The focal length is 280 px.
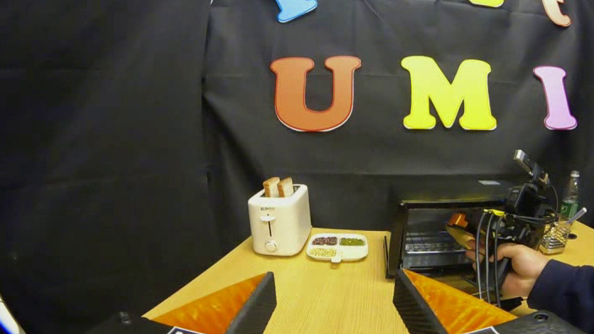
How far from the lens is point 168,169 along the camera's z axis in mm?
765

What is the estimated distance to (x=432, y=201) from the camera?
412 millimetres

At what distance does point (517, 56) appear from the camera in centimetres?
68.3

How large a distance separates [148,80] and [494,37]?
1.21m

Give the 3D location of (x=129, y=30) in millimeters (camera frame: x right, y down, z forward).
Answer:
(-500, -423, 562)

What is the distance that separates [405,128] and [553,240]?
0.60m

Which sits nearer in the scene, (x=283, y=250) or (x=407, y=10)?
(x=283, y=250)

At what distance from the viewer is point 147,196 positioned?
70.4 cm

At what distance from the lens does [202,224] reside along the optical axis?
2.898 ft

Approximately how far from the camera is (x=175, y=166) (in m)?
0.79

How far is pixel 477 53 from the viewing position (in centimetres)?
73.6

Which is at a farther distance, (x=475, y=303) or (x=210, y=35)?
(x=210, y=35)

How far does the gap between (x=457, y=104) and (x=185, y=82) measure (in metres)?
0.91

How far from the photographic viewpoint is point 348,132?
85.1cm

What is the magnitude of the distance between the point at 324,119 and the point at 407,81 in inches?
12.48

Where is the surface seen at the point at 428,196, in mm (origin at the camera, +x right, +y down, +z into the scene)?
(236, 64, 446)

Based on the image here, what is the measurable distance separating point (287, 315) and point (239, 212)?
0.63 m

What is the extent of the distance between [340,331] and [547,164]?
923mm

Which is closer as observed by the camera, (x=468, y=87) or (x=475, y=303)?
(x=475, y=303)

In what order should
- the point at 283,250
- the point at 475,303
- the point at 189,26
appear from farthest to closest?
1. the point at 189,26
2. the point at 283,250
3. the point at 475,303

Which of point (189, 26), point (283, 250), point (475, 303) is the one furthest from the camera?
point (189, 26)

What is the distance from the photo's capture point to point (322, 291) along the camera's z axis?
44.1cm

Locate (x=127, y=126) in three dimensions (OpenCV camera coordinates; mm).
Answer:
(-474, -120, 632)
